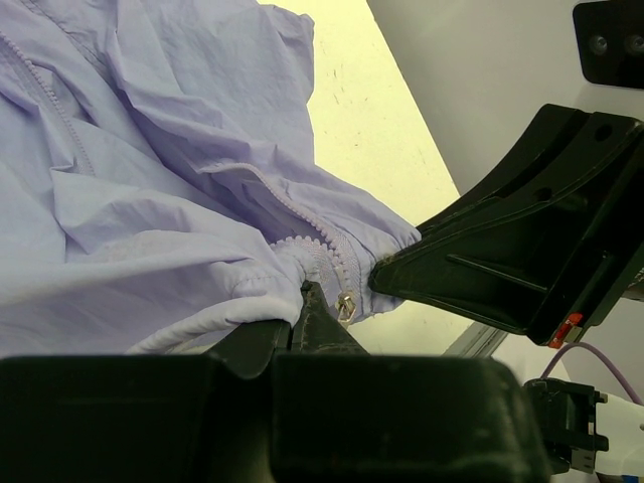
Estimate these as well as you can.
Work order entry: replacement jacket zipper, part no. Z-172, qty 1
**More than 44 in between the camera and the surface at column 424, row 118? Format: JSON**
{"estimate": false}

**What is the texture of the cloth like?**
The cloth looks thin and smooth, with many wrinkles and folds.

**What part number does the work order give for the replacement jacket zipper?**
The part number is Z-172.

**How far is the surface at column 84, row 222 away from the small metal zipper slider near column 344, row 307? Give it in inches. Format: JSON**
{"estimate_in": 7.1}

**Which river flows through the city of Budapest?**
The Danube

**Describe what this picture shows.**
A light purple garment with a zipper lies crumpled on a pale surface, with black gripper fingers at its edge and part of a robot arm to the right.

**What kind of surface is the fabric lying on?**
It is lying on a flat, pale yellow surface.

